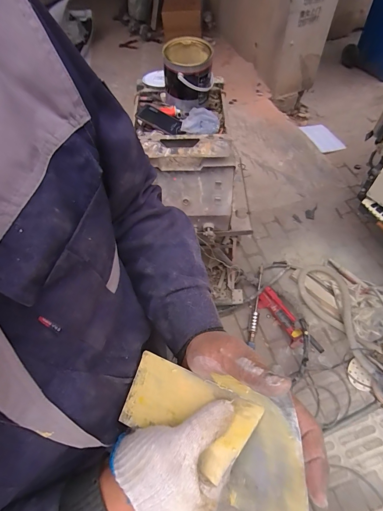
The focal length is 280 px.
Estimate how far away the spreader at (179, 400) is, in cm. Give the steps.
Opposite edges: (129, 389), (243, 448)
Physical size ~ 12.6 cm
Size in pixels = sqrt((243 - 129)**2 + (448 - 389)**2) = 128 px
Depth = focal length * physical size / size in pixels = 280 * 12.6 / 128 = 27.6 cm
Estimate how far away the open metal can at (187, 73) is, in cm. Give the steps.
Opposite edges: (187, 36), (187, 111)
Physical size ~ 24.6 cm
Size in pixels = 111 - 36 = 75 px
Depth = focal length * physical size / size in pixels = 280 * 24.6 / 75 = 91.8 cm
